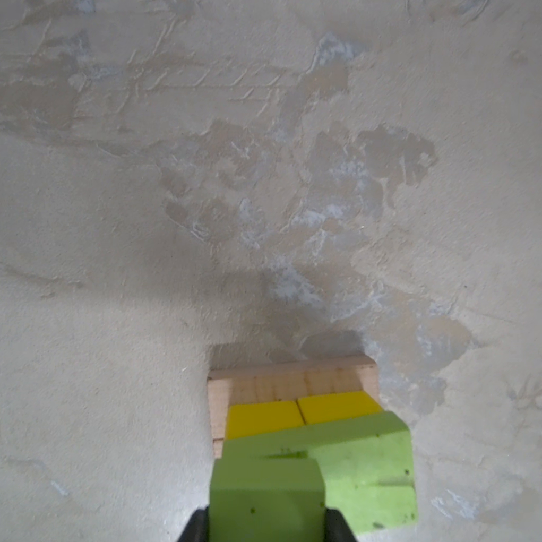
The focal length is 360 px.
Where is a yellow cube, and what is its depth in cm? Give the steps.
Location: (335, 406)
Edges: (301, 411), (375, 402)
Size in pixels = sqrt((375 - 301)**2 + (411 - 402)**2) = 75 px
Physical size ~ 3.0 cm
Distance from the camera = focal length * physical size / size in pixels = 360 * 3.0 / 75 = 14.4 cm
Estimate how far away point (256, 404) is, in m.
0.152
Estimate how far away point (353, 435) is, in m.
0.112
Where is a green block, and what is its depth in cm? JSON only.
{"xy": [268, 495], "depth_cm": 8.9}
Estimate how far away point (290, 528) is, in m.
0.088
